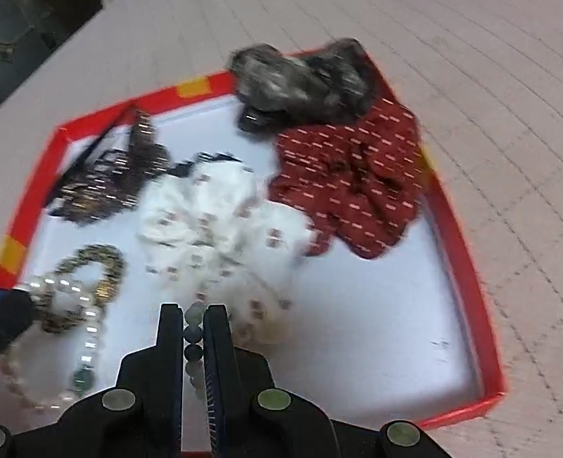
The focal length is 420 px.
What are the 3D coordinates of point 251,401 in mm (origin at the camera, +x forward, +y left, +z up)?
(79, 5, -34)

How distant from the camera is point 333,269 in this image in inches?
8.13

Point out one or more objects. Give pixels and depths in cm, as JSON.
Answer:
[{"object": "tray", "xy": [459, 256], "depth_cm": 17.7}]

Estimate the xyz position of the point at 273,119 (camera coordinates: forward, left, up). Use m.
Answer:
(0.251, 0.003, 0.067)

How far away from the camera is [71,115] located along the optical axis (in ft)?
1.272

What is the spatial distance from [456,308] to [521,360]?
4.2 cm

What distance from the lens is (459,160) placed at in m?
0.243

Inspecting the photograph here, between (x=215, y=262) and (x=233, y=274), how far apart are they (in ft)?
0.046

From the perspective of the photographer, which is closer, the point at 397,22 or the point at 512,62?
the point at 512,62

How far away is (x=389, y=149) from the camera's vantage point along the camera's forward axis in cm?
19.8

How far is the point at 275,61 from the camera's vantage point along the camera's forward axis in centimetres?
22.2

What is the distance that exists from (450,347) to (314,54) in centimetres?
19.4

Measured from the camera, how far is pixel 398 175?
0.190 metres

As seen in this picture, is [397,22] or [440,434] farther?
[397,22]

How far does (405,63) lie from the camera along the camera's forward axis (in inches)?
12.35

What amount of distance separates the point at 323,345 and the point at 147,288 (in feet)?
0.336

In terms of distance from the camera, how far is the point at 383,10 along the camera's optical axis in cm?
37.6

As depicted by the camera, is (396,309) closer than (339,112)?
Yes
